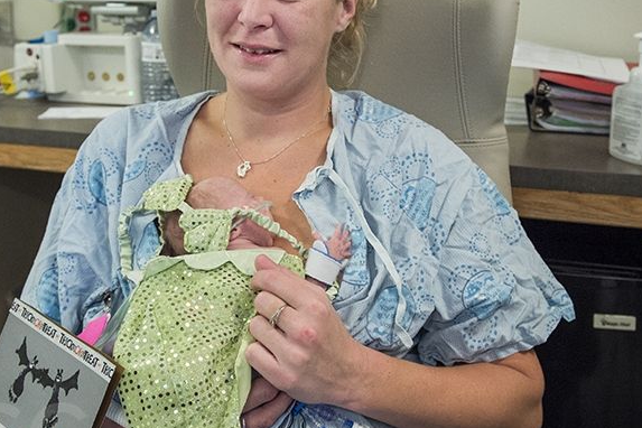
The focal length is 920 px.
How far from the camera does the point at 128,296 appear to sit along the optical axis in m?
1.23

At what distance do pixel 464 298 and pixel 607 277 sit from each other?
531mm

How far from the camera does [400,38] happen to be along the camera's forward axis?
1.39 metres

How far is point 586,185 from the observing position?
1.52 meters

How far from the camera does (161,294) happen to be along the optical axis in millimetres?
1148

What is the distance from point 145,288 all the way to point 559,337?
0.83 m

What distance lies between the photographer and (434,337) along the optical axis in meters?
1.24

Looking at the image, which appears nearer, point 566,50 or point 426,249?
point 426,249

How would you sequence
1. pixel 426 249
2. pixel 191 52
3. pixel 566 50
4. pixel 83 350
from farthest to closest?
pixel 566 50 → pixel 191 52 → pixel 426 249 → pixel 83 350

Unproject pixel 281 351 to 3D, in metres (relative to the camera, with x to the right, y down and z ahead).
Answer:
(-0.05, 0.16, 1.07)

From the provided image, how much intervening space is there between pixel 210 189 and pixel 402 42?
14.9 inches

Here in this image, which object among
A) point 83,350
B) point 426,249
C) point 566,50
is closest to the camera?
point 83,350

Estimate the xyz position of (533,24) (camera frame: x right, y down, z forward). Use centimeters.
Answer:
(48, -43, 210)

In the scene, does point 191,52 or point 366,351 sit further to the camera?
point 191,52

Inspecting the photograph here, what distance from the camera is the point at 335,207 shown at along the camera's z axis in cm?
125

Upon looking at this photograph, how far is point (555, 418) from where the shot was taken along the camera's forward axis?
1710 millimetres

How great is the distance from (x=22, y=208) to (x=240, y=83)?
120cm

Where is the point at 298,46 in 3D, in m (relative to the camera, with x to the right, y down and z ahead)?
(-0.03, -0.23, 1.24)

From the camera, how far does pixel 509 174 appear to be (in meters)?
1.49

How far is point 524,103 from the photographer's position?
1.88m

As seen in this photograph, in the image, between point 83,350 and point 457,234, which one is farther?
point 457,234

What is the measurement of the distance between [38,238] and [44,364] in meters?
1.33

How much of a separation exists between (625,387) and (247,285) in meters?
0.84
